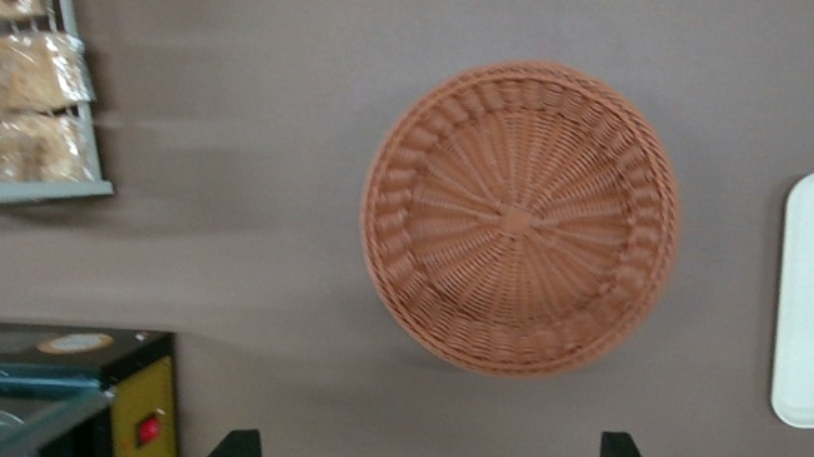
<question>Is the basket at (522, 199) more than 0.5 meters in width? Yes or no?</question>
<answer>No</answer>
